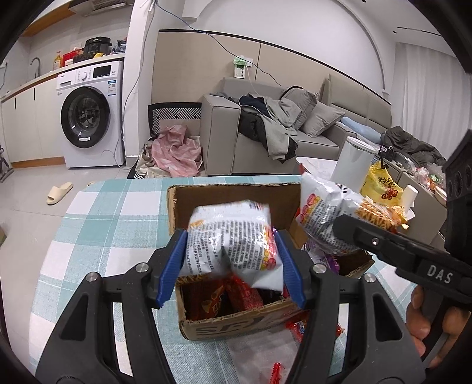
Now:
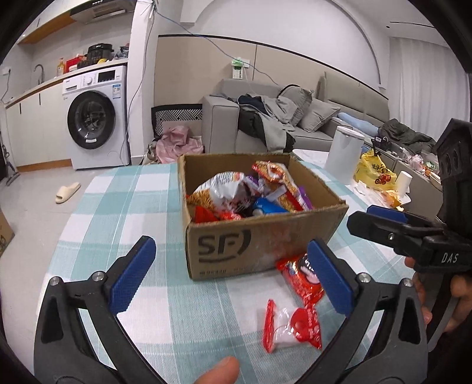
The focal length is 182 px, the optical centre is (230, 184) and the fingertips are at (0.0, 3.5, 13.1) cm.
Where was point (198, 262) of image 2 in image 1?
[195, 335]
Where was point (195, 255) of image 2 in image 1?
[192, 333]
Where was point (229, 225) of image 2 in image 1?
[236, 318]
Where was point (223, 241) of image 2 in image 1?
[227, 327]
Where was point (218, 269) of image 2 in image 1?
[219, 335]
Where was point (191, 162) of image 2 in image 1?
[182, 194]
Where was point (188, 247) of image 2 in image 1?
[183, 333]
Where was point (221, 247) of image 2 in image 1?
[225, 329]
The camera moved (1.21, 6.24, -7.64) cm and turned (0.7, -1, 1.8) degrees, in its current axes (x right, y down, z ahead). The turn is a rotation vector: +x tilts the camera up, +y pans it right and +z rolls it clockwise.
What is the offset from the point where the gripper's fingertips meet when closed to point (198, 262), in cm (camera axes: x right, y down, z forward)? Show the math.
Match in image 1: (195, 335)
Lens distortion: too large to triangulate
Depth ≈ 21.5 cm
Right of the camera ≈ -4.2 cm
Down from the camera ≈ 9.9 cm
Offset = (right, down, depth) − fingertips = (-4.2, 9.9, 21.5) − (0.0, 3.5, 13.1) = (-4.2, 6.4, 8.4) cm
Between the fingers? no
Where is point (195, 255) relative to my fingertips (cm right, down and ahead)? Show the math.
Match in image 1: (192, 333)
Lens distortion: too large to triangulate
Depth ≈ 20.4 cm
Right of the camera ≈ -4.3 cm
Down from the camera ≈ 8.5 cm
Offset = (right, down, depth) − fingertips = (-4.3, 8.5, 20.4) − (0.0, 3.5, 13.1) = (-4.3, 5.0, 7.3) cm
Between the fingers? no
